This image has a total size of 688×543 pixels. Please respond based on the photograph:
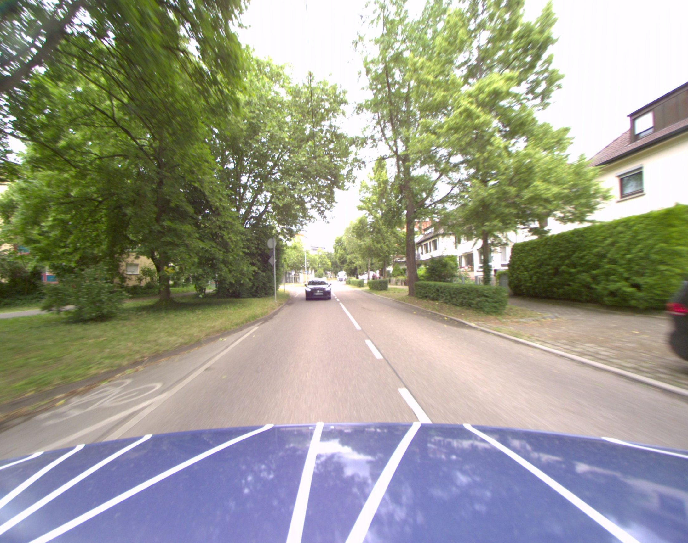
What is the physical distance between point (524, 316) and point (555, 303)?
370cm

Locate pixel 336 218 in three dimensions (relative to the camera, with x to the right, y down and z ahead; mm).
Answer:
(-857, -4536, 24700)

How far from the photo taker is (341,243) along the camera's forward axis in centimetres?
5535

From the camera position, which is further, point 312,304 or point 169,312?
point 312,304

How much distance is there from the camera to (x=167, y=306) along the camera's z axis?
12.3 meters

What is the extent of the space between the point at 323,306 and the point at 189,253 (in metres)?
7.65

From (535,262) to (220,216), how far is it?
14136mm

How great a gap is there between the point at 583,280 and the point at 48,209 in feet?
61.9

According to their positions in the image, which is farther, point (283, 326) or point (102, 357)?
point (283, 326)

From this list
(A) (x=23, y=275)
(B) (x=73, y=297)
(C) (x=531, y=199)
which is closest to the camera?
(C) (x=531, y=199)

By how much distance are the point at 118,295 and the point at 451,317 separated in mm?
11282

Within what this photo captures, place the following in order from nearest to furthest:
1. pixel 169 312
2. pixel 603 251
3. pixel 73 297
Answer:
1. pixel 73 297
2. pixel 603 251
3. pixel 169 312

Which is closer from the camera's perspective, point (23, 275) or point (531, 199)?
point (531, 199)

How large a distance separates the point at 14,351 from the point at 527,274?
1778 cm

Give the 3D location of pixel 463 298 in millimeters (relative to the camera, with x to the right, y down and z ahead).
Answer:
(4241, 990, 10837)

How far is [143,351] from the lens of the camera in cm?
578

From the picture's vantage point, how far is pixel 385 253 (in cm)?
2592

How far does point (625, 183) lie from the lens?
15451 mm

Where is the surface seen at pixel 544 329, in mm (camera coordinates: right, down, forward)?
(5431, 1603, 8354)

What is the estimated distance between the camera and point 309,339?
7.73 metres

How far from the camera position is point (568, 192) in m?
8.50

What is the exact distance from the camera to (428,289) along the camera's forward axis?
14.3 metres

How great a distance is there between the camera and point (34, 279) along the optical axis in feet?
61.9
